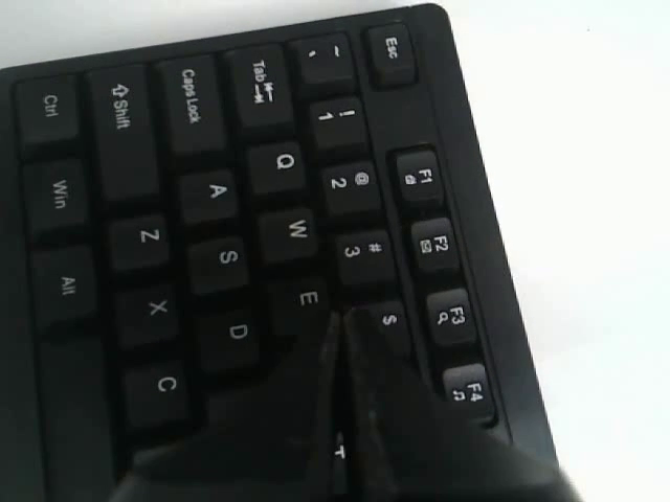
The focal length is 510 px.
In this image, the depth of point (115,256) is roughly 13.2 cm.
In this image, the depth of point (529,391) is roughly 13.2 cm.
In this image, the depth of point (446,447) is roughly 6.3 cm.
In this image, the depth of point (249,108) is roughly 14.0 cm.
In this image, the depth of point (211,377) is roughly 12.8 cm.
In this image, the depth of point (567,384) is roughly 15.1 cm.
